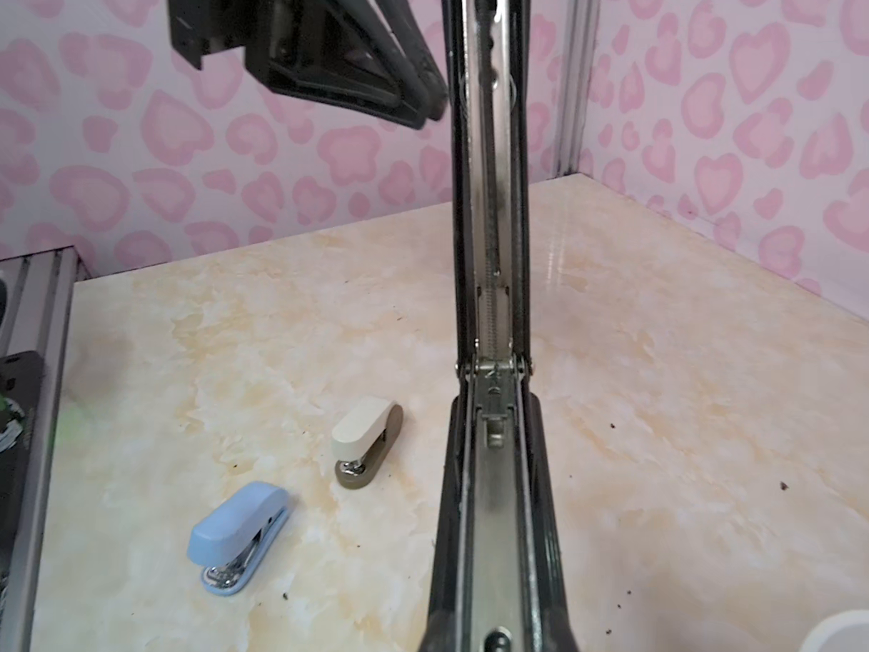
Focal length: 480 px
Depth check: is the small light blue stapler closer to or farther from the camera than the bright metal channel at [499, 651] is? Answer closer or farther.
farther
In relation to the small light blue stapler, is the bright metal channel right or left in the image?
right
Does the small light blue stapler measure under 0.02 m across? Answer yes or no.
no
